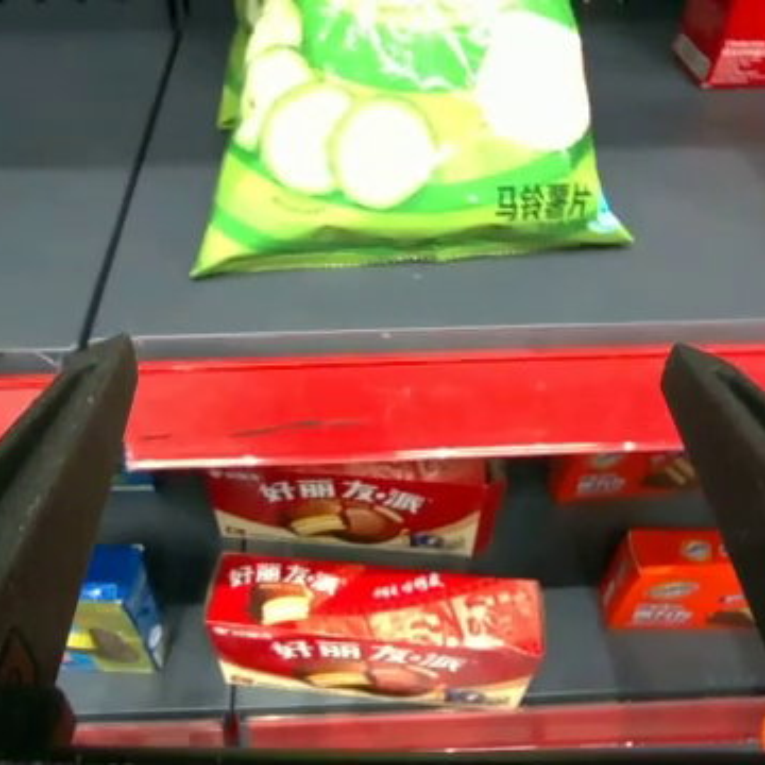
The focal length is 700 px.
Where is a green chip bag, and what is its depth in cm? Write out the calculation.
Location: (413, 145)
Endpoints: (232, 137), (588, 115)
Size in pixels = √((588 − 232)² + (137 − 115)²) = 357 px
True size ≈ 13.3 cm
Depth = focal length × true size ÷ size in pixels = 700 × 13.3 ÷ 357 = 26.1 cm
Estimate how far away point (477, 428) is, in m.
0.261
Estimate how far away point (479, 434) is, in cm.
26.2
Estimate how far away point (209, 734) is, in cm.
56.8
